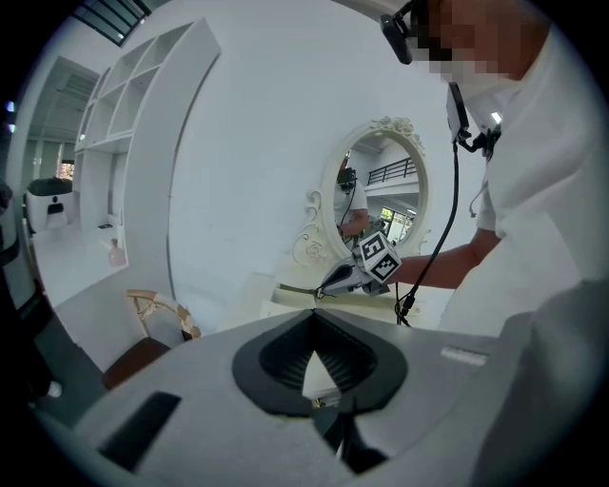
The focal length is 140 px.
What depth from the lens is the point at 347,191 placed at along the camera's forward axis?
1.922 feet

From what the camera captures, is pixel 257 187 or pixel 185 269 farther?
pixel 185 269

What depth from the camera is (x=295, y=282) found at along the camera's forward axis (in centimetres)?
52.5

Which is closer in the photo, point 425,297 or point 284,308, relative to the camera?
point 284,308

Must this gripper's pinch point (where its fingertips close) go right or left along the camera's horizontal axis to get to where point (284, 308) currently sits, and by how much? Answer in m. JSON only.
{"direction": "left", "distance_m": 0.073}

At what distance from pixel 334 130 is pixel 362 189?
0.284 m

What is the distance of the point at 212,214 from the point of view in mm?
585

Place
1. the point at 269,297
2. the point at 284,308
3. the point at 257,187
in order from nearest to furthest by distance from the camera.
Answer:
the point at 284,308, the point at 269,297, the point at 257,187

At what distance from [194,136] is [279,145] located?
0.426 meters

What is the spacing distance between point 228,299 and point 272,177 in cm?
67.7

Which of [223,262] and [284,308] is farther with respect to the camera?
[223,262]

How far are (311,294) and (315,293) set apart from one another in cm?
2.1

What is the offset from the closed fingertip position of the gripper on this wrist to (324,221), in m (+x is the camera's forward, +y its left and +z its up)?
(0.453, -0.057, 0.141)

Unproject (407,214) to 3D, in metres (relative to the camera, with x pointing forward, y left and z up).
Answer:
(0.657, -0.524, 0.150)

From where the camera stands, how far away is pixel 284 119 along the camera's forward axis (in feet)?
1.601

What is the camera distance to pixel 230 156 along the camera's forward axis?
521 mm

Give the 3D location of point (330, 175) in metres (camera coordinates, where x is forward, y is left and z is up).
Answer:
(0.528, -0.090, 0.266)

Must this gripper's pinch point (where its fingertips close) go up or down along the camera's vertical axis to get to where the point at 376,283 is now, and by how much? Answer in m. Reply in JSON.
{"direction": "down", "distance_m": 0.041}

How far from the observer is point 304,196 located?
0.579m

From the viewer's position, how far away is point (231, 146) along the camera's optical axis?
0.509 m

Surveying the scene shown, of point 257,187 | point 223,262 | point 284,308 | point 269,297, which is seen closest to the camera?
point 284,308

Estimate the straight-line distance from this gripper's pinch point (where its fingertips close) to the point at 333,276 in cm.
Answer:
26.4

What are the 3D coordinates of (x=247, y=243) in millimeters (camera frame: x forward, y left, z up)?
(627, 274, -4)

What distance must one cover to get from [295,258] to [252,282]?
21.8 centimetres

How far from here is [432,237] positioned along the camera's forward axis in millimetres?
671

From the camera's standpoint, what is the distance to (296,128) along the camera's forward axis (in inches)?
19.77

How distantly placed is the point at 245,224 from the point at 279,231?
15.8cm
